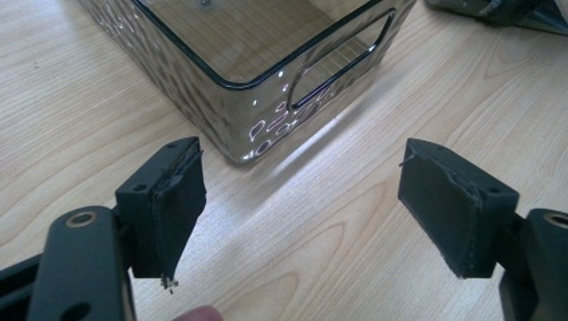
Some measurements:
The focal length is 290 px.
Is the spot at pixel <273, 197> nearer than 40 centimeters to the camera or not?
Yes.
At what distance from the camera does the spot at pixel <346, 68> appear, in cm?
18.1 centimeters.
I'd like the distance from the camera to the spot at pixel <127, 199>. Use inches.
2.8 inches.
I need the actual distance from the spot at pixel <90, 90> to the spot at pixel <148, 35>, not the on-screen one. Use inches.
3.3 inches.
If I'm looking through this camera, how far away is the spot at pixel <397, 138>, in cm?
20.0 centimeters.
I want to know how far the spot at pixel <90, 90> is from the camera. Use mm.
188 millimeters.
